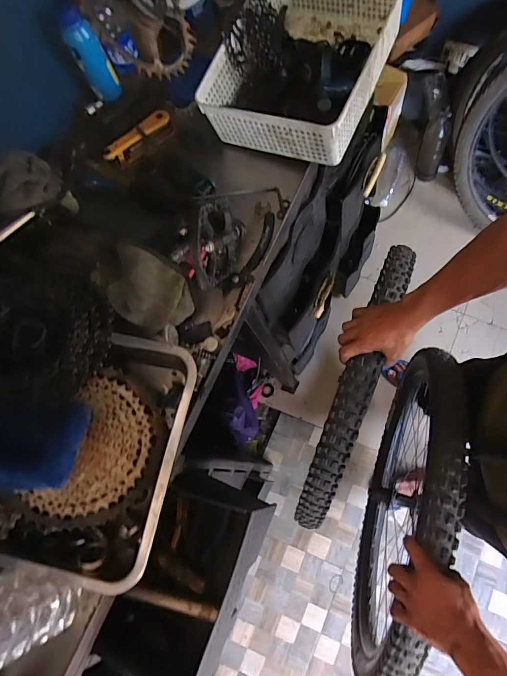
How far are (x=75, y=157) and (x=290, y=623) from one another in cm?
136.0

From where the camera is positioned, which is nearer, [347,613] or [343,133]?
[343,133]

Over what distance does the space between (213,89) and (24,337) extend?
1.582ft

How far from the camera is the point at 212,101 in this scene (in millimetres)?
683

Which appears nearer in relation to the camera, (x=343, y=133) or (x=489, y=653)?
(x=489, y=653)

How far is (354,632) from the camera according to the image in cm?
86.9

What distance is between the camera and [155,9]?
462mm

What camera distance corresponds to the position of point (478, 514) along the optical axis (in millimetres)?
584

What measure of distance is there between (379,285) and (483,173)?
1.195 m

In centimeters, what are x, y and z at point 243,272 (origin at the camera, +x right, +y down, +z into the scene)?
(-0.5, -10.4, 65.1)

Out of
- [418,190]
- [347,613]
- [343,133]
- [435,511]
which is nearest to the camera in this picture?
[435,511]

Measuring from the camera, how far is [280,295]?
0.802 metres

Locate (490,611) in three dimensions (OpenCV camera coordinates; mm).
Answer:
(743, 854, 1048)

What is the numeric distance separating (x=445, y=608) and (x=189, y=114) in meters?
0.902

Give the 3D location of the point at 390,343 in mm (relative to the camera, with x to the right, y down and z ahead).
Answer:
(232, 11, 608)

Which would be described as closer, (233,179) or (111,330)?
(111,330)

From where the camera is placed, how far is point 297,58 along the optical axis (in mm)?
709

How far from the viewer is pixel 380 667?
0.574 m

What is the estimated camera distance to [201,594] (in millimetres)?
699

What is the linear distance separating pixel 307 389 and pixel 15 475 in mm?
1036

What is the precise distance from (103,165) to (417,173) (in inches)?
48.55

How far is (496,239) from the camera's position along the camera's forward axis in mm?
431

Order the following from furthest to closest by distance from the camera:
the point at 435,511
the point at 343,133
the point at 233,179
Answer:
the point at 233,179 > the point at 343,133 > the point at 435,511
